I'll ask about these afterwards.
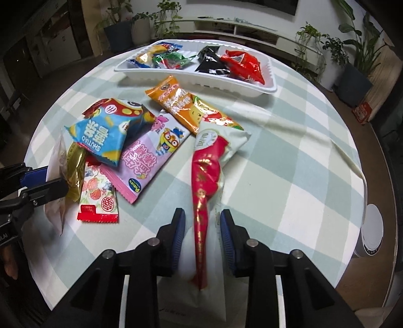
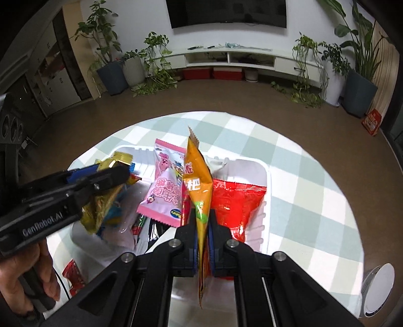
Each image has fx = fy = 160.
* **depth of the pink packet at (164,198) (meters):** 0.151
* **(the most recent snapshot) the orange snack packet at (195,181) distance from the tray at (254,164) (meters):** 0.126
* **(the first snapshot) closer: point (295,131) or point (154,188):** point (154,188)
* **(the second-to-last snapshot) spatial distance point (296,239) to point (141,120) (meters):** 0.189
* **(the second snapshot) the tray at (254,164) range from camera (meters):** 0.210
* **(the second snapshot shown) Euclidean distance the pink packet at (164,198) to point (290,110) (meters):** 1.417
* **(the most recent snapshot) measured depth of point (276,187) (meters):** 0.210
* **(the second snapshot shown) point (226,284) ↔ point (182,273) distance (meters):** 0.112
